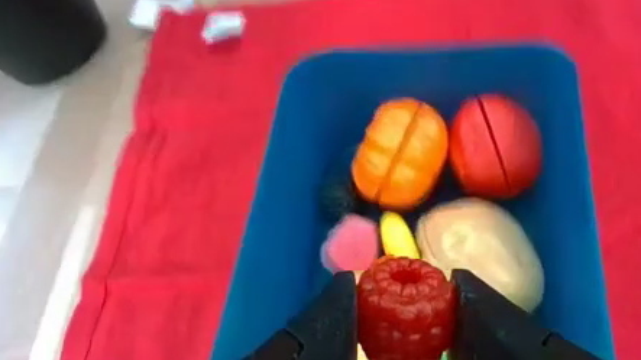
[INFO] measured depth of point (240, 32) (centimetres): 35.0
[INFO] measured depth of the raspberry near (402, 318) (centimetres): 8.2
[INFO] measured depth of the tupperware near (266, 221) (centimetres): 19.0
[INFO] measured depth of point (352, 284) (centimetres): 9.4
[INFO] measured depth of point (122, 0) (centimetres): 41.6
